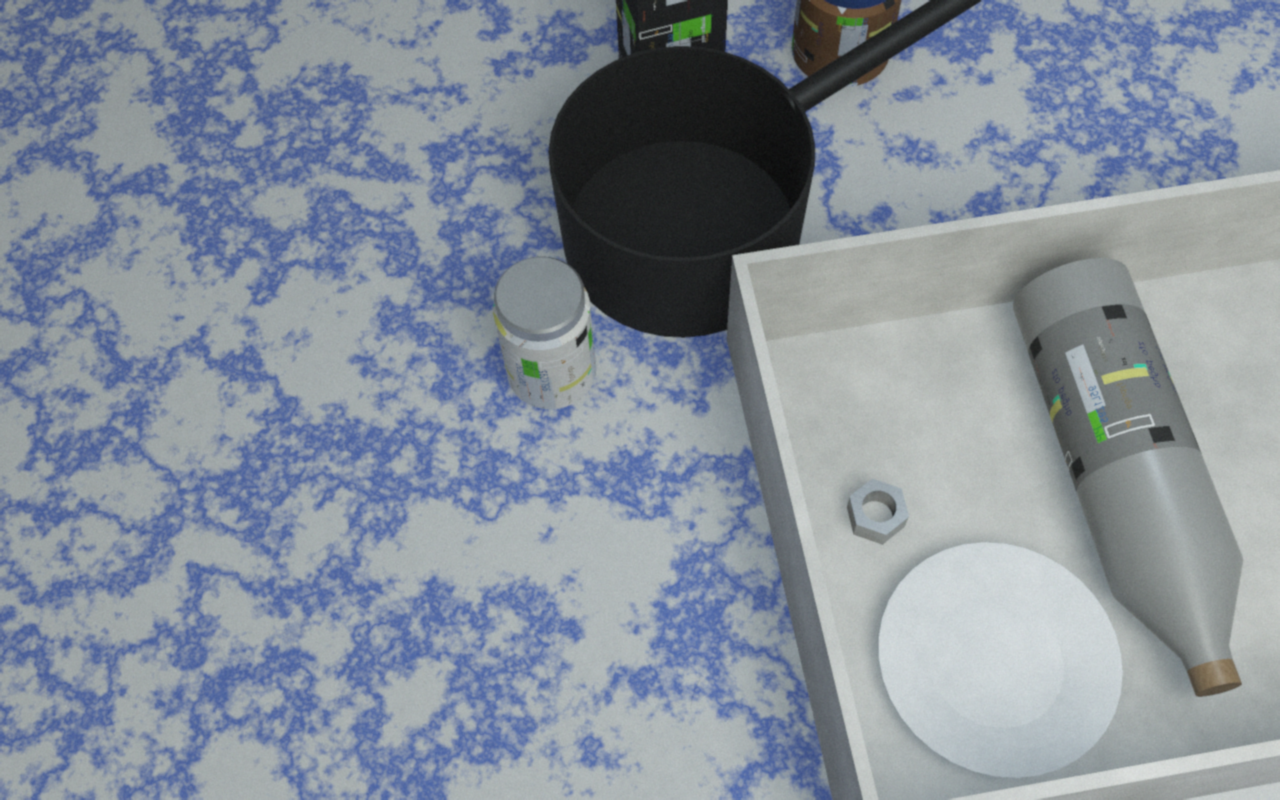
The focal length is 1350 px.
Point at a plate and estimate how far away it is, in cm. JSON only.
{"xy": [1000, 660], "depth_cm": 93.7}
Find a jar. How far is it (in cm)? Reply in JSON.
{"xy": [545, 332], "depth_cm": 93.8}
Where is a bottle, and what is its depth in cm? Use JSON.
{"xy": [1135, 463], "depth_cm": 91.5}
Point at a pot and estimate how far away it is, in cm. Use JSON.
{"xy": [694, 171], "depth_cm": 113.7}
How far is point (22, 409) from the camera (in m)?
1.052
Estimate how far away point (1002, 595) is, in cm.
95.7
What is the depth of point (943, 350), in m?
1.054
